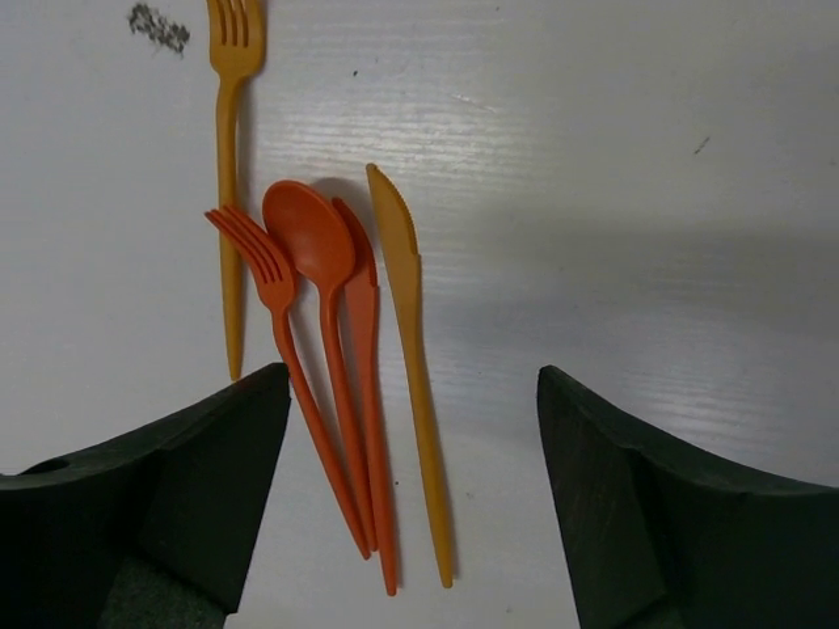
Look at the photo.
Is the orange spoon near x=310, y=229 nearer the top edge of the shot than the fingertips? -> yes
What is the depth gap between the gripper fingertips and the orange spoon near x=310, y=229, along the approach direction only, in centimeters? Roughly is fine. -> around 7 centimeters
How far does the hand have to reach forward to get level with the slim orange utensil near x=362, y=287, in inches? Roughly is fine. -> around 2 inches
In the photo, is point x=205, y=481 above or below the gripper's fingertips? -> below
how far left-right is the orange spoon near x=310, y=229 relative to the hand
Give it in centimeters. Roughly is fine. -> left 4 centimeters
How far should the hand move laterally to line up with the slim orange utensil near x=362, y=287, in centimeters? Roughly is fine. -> left 2 centimeters
